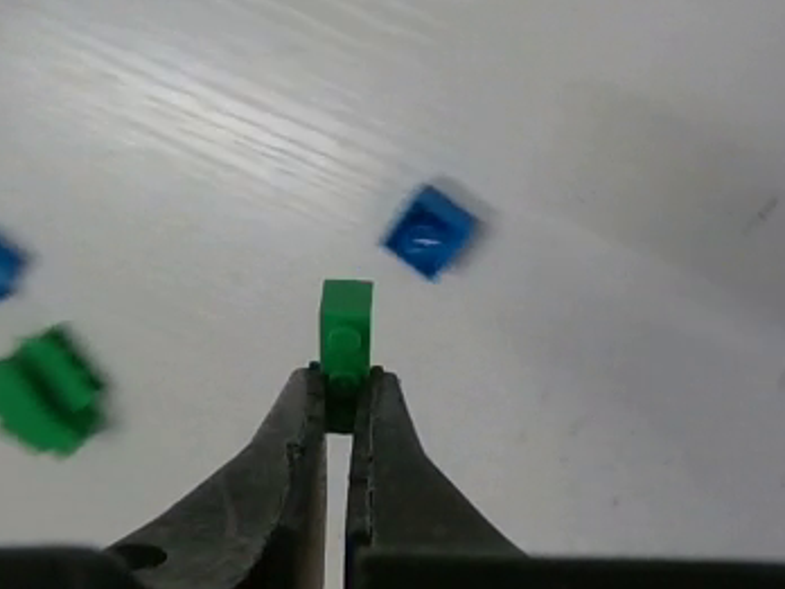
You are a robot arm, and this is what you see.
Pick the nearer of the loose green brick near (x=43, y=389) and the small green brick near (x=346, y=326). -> the small green brick
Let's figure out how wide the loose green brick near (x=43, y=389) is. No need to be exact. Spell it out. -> three centimetres
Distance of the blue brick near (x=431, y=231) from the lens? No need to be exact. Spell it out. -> twenty centimetres
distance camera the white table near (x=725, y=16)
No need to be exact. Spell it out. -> eighteen centimetres
